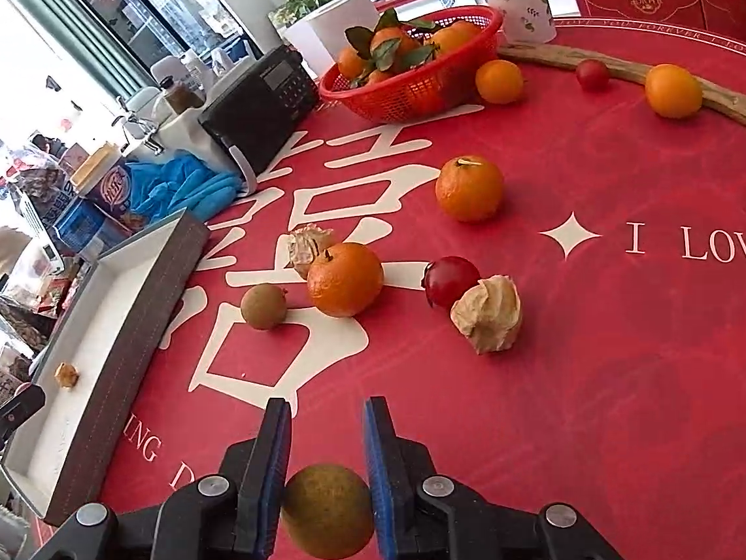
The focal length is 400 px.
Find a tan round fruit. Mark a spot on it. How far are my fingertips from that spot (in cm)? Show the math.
Where the fingertips would meet: pixel (330, 417), depth: about 12.9 cm
Tan round fruit: pixel (263, 308), depth: about 21.6 cm
Forward = object depth - fingertip depth = 21.6 - 12.9 = 8.7 cm
Right of the fingertips: about -3.6 cm
Down from the fingertips: about -3.5 cm
Total distance = sqrt(forward^2 + right^2 + down^2) = sqrt(8.7^2 + (-3.6)^2 + (-3.5)^2) = 10.0 cm
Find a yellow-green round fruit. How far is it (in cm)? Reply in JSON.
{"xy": [328, 515], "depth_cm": 9.2}
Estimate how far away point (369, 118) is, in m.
0.301
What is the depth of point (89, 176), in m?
0.412
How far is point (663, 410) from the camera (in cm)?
9.5
